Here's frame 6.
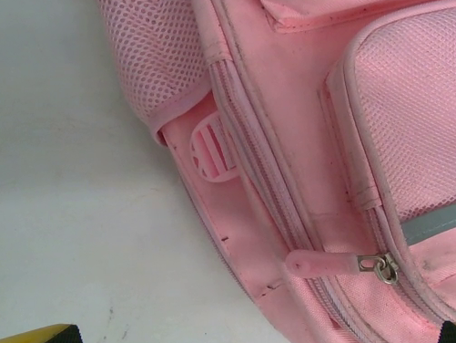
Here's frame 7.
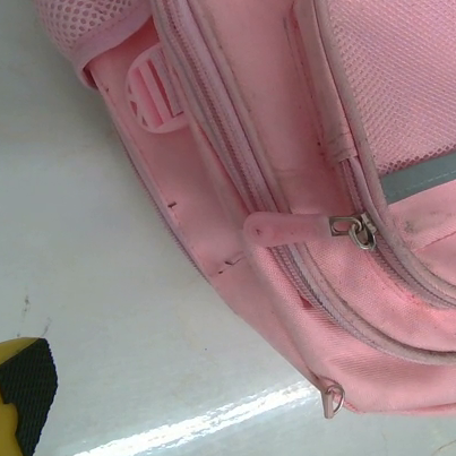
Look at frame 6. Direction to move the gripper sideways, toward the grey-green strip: right.
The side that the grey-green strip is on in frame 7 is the right.
